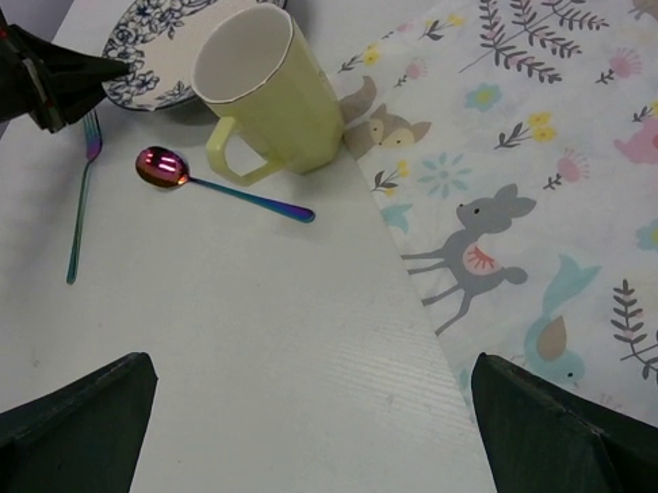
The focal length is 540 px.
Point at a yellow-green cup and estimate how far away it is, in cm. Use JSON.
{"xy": [274, 109], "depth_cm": 35.7}
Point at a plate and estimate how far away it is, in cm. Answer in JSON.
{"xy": [159, 37], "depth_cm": 56.6}
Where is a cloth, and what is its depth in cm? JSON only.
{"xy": [547, 134], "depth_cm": 35.3}
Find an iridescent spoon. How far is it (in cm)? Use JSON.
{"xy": [161, 168], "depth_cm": 49.9}
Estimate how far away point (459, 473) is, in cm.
30.5
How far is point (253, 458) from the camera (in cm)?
36.9
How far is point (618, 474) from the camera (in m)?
0.076
